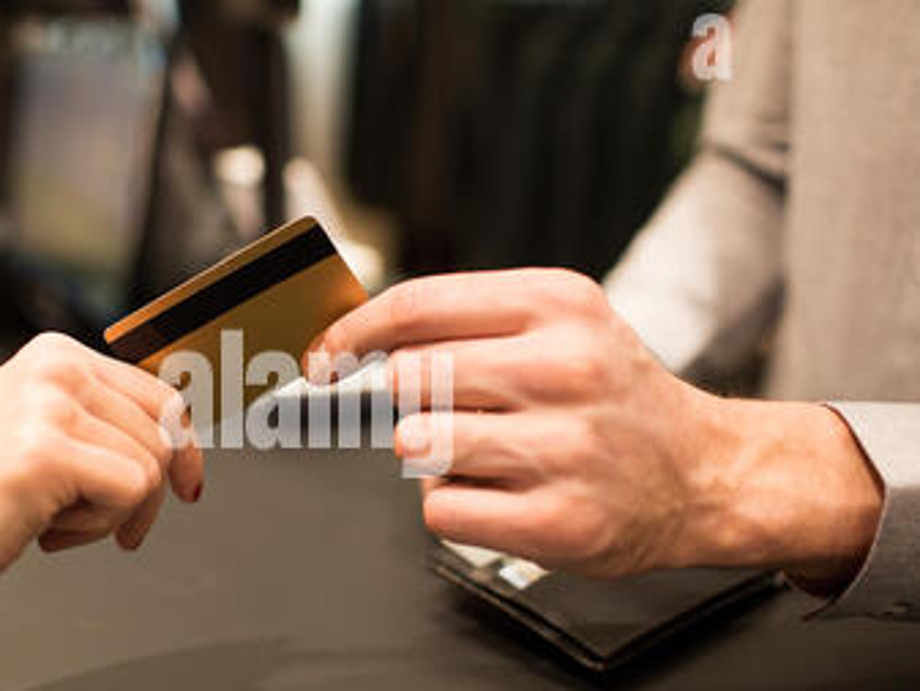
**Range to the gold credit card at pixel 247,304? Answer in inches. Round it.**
21 inches

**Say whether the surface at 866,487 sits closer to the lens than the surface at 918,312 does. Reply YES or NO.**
YES

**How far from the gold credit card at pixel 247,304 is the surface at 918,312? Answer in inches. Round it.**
12 inches

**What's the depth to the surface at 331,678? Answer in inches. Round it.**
22 inches

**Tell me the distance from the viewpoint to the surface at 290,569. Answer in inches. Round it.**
25 inches

